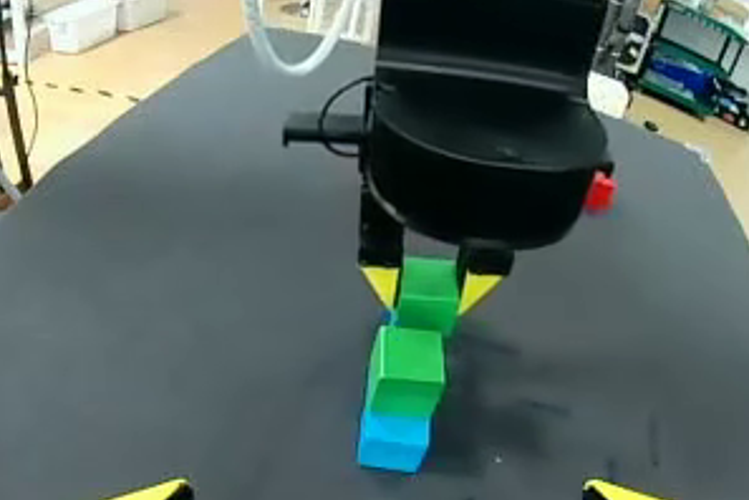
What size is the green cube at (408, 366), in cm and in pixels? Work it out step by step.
True size ≈ 3.9 cm
Opposite edges: (403, 415), (412, 329)
Size in the image = √((412 − 403)² + (415 − 329)²) = 86 px
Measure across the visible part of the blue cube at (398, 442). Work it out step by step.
True size ≈ 3.0 cm
Opposite edges: (361, 438), (426, 446)
Size in the image = √((426 − 361)² + (446 − 438)²) = 65 px
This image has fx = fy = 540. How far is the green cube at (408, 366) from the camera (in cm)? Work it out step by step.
Distance from the camera = focal length × true size / size in the image = 540 × 3.9 / 86 = 24.5 cm
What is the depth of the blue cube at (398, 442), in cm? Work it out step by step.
Distance from the camera = focal length × true size / size in the image = 540 × 3.0 / 65 = 24.9 cm
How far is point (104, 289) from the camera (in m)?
0.302
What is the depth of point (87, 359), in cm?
26.4
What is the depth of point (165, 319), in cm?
29.6
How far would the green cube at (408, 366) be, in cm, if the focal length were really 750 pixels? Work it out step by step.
Distance from the camera = focal length × true size / size in the image = 750 × 3.9 / 86 = 34.0 cm
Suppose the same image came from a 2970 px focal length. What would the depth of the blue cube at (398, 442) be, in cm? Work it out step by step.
Distance from the camera = focal length × true size / size in the image = 2970 × 3.0 / 65 = 137.1 cm
